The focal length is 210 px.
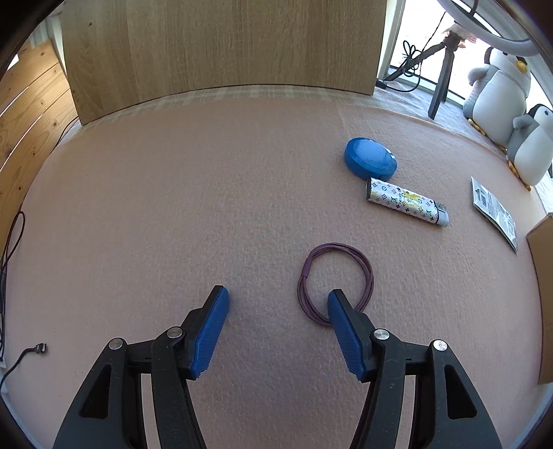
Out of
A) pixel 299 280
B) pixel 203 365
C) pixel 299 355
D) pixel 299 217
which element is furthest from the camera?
pixel 299 217

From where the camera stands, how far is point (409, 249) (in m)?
0.14

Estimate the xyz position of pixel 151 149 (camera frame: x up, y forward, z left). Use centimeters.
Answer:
(9.4, 18.9, 13.8)

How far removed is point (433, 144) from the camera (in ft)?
0.68

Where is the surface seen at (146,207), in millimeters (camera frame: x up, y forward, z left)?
(24, 154, 111)

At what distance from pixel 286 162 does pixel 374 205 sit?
82 millimetres

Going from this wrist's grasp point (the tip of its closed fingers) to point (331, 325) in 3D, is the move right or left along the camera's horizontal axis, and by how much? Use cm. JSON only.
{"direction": "right", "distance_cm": 3.2}

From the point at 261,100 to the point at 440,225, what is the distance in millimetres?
245

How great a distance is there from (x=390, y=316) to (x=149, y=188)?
21.6cm

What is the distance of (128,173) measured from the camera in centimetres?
17.3

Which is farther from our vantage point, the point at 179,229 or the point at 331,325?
the point at 179,229

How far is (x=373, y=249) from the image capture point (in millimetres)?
139

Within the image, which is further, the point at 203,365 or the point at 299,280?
the point at 299,280

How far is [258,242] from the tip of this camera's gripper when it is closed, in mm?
34

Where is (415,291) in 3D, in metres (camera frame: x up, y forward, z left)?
(-0.040, 0.125, -0.098)

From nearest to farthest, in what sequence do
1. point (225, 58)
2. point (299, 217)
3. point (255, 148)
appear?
1. point (299, 217)
2. point (255, 148)
3. point (225, 58)

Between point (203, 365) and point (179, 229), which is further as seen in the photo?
point (179, 229)

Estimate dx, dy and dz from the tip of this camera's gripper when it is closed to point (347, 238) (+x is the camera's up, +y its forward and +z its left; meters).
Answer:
(0.033, 0.013, -0.049)

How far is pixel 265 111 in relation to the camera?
216 millimetres

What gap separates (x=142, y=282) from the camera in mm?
125

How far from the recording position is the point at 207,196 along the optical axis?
0.16m

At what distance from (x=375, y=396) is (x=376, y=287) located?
0.09 meters

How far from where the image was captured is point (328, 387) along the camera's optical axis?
99mm

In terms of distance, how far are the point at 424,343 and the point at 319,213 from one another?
0.12 m

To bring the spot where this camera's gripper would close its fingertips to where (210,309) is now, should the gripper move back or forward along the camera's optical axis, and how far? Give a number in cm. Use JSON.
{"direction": "back", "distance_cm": 3.6}

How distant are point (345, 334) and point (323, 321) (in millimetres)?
32

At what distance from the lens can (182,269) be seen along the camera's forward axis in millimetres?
130
